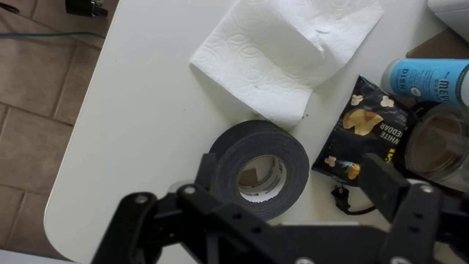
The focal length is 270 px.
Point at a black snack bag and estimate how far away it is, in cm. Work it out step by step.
Pixel: (361, 132)
Endpoints: (343, 183), (389, 95)
Size in the image = sqrt((389 - 343)**2 + (183 - 95)**2) = 99 px
Physical size ~ 15.7 cm
Depth = focal length * physical size / size in the image = 270 * 15.7 / 99 = 42.8 cm
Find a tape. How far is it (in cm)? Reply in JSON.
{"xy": [262, 145], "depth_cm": 37.1}
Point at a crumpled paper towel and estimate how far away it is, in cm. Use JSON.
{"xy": [271, 62], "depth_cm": 39.8}
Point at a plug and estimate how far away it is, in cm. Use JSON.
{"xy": [342, 196], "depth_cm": 50.3}
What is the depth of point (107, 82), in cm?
35.3
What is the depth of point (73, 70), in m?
0.990
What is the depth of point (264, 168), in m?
0.448
